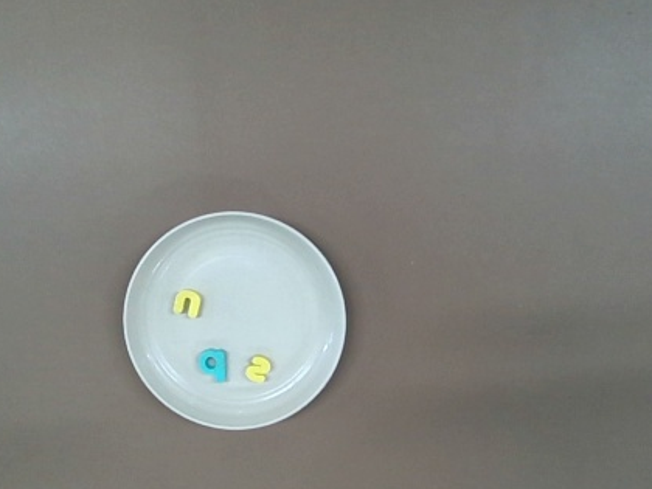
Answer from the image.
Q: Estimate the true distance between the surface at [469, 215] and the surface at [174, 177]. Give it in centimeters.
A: approx. 26.6 cm
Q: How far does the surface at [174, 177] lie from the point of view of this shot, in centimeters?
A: approx. 53.7 cm
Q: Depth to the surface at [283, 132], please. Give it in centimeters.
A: approx. 53.9 cm
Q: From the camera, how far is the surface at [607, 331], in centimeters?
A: approx. 56.9 cm
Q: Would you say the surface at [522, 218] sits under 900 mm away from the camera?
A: yes
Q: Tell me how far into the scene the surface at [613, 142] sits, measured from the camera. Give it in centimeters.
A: approx. 55.5 cm
